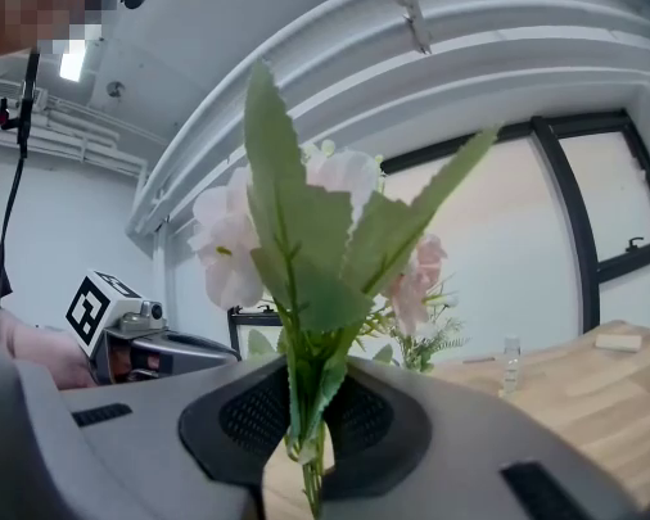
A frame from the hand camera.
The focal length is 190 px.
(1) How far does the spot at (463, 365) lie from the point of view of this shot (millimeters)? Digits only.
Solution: 589
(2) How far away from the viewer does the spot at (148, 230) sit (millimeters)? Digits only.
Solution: 1707
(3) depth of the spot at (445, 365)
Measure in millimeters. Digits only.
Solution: 630
